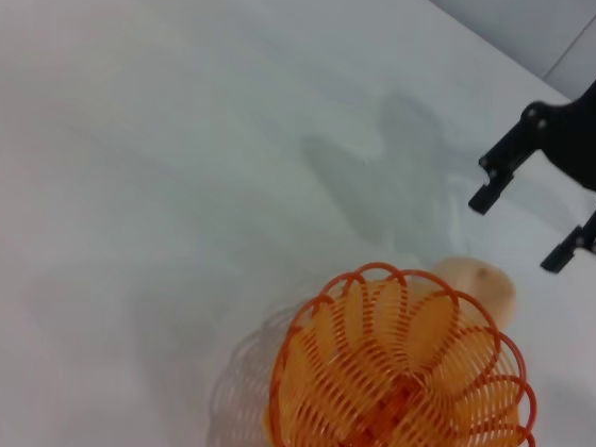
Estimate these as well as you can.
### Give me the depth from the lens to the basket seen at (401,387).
About 34.9 cm

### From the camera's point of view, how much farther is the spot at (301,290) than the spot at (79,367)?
About 9.3 cm

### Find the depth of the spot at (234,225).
About 40.6 cm

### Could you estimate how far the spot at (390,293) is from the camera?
About 36.7 cm

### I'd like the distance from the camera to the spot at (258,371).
About 34.2 cm

